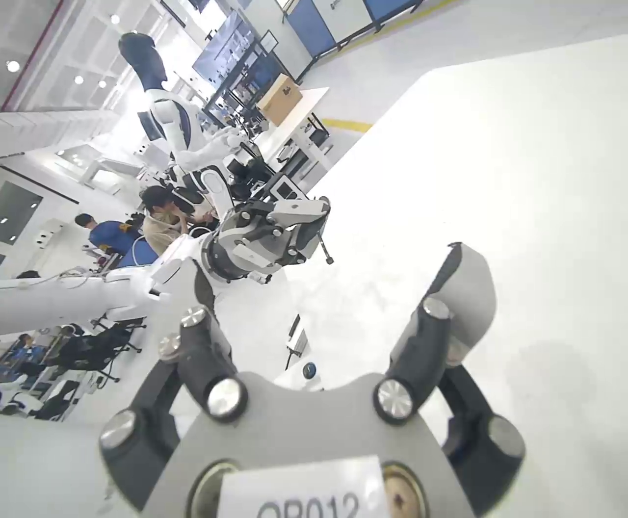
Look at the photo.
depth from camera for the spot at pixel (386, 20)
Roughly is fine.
261 cm

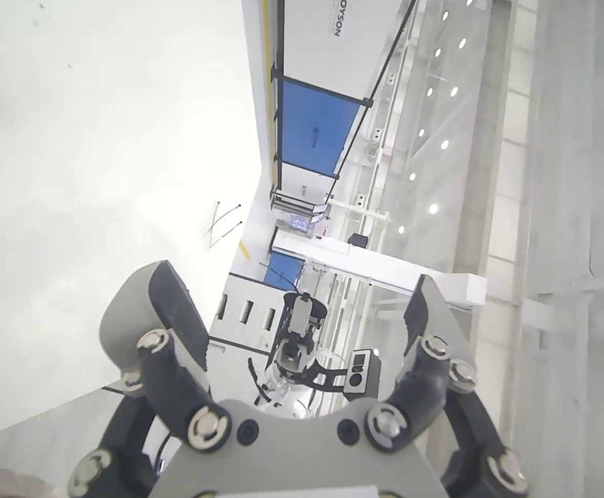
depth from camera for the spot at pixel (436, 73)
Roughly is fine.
545 cm

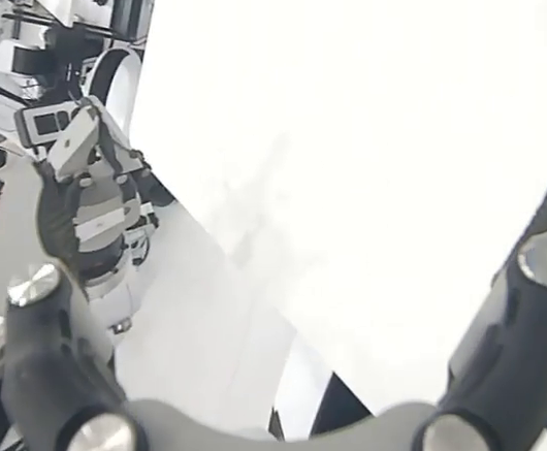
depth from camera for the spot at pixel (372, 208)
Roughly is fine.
34 cm

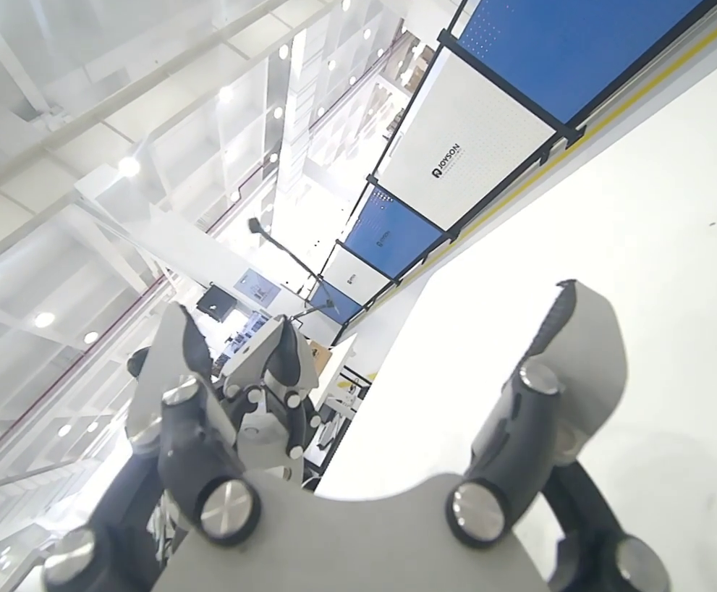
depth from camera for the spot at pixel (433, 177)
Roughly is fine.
265 cm

